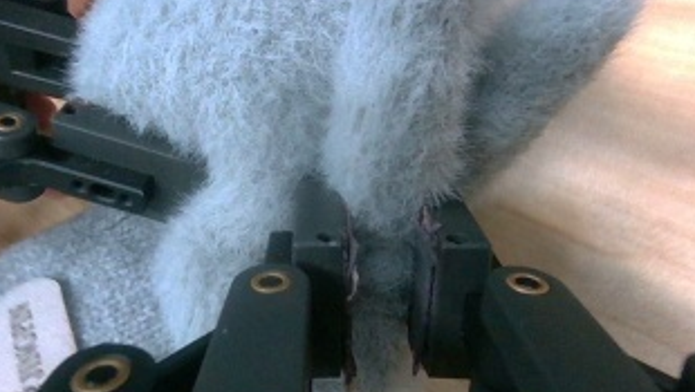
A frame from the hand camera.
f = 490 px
* **depth reading for point (1, 70):** 4.3 inches
* **estimated 3D distance, point (1, 70) to point (476, 316):** 4.6 inches
* **farther of point (476, 316) and point (25, 75):** point (25, 75)
